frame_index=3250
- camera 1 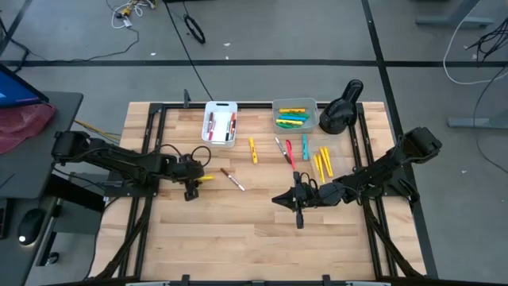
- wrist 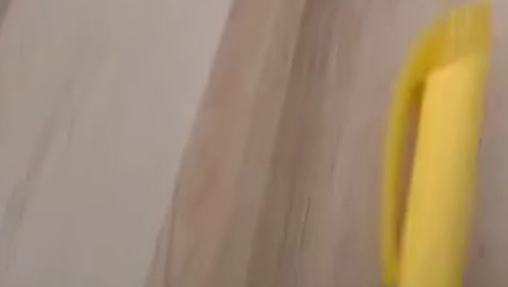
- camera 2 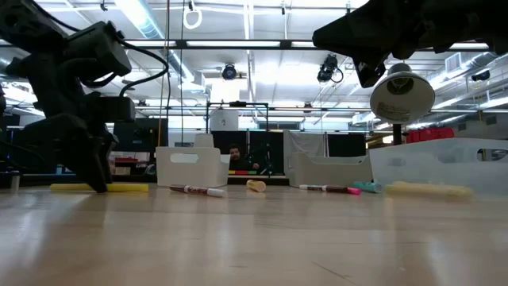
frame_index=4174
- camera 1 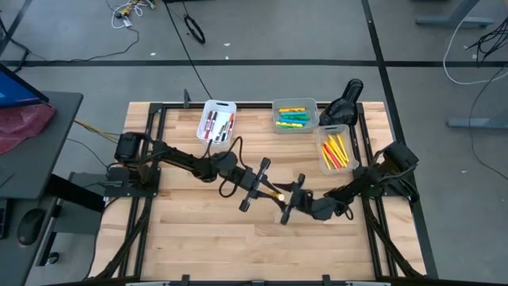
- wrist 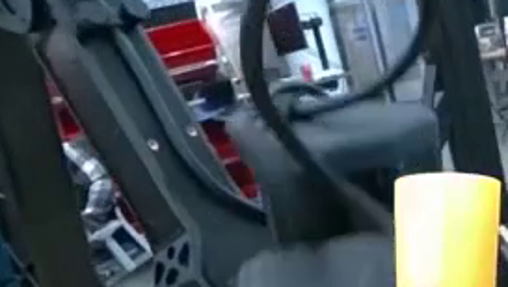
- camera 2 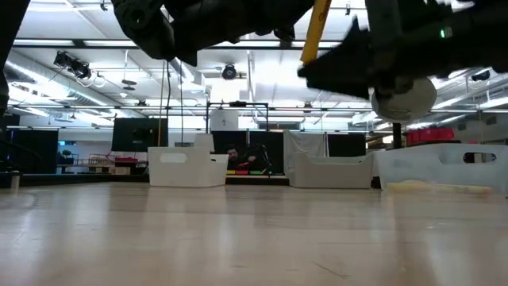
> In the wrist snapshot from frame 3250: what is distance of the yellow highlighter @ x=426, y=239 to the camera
The yellow highlighter @ x=426, y=239 lies at roughly 88 mm from the camera.
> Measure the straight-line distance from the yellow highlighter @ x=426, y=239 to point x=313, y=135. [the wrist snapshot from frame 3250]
The actual distance between the yellow highlighter @ x=426, y=239 and point x=313, y=135 is close to 29 mm.
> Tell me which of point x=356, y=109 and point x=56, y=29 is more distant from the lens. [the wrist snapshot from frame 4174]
Of the two, point x=356, y=109 and point x=56, y=29, the farther is point x=56, y=29.
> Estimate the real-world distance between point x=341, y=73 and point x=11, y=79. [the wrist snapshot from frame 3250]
Point x=341, y=73 and point x=11, y=79 are 59 mm apart.
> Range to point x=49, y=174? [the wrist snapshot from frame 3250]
Point x=49, y=174 is at a depth of 117 mm.
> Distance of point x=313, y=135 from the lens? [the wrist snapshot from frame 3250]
From the look of it, point x=313, y=135 is 107 mm from the camera.
